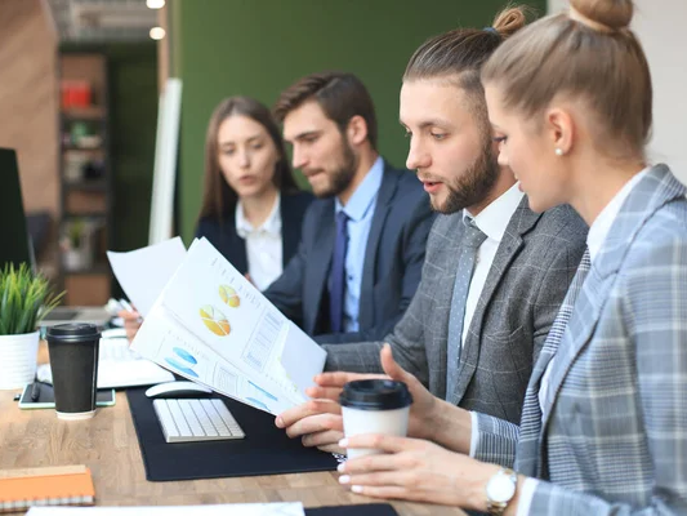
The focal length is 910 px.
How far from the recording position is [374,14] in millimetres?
4288

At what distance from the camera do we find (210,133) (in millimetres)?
3842

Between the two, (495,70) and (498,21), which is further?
(498,21)

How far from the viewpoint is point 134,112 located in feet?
31.5

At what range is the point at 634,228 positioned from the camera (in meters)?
1.15

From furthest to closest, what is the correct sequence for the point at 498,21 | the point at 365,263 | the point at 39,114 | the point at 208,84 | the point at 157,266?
1. the point at 39,114
2. the point at 208,84
3. the point at 365,263
4. the point at 157,266
5. the point at 498,21

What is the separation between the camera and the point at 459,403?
176 cm

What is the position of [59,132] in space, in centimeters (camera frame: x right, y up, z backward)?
(-290, 128, -921)

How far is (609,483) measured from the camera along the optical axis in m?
1.15

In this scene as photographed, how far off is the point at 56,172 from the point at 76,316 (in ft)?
22.4

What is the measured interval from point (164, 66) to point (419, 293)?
18.1 feet

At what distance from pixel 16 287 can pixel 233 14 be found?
260cm

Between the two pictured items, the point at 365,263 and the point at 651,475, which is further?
the point at 365,263

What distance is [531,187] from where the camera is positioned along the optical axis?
1273 mm

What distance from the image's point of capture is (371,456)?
1206 millimetres

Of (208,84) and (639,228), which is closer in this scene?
(639,228)

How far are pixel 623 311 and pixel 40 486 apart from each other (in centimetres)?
78

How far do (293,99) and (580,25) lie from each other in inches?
81.1

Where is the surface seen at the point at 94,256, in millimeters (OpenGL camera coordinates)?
(-2571, 20, -9315)

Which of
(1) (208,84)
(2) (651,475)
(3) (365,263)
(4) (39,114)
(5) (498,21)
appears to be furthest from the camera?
(4) (39,114)

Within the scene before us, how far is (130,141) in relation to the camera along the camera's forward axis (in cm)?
963

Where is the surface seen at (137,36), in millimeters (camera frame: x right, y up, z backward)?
(-2242, 2403, -9805)

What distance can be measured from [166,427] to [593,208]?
0.79 m
